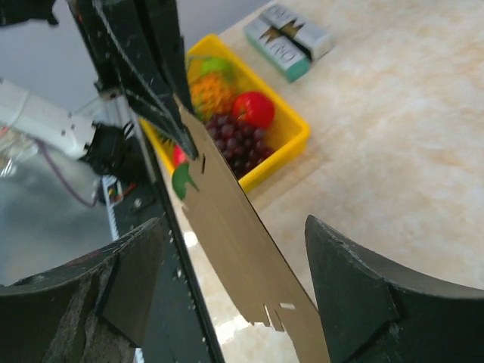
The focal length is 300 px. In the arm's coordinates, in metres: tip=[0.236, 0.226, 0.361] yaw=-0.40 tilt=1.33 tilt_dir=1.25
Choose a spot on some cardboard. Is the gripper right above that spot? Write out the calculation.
Cardboard: at (259, 281)
Spot straight below the gripper: (266, 252)
Offset right in the picture: about -0.020 m
Offset up in the picture: about -0.013 m
Picture right, in the arm's axes = (cos(yaw), sin(yaw)) = (cos(-0.40), sin(-0.40)) = (0.921, -0.389)
Picture up, in the arm's axes = (-sin(yaw), cos(yaw)) = (0.389, 0.921)
Move = offset right * picture right + offset up * picture up = -0.020 * (0.921, -0.389) + (-0.013) * (0.389, 0.921) = (-0.023, -0.004) m
Goal = tip + move = (0.236, 0.226) + (-0.023, -0.004) = (0.213, 0.222) m
Length of the move = sqrt((-0.023)^2 + (-0.004)^2) = 0.023 m
Lined up (within 0.02 m)? 0.023 >= 0.02, so no
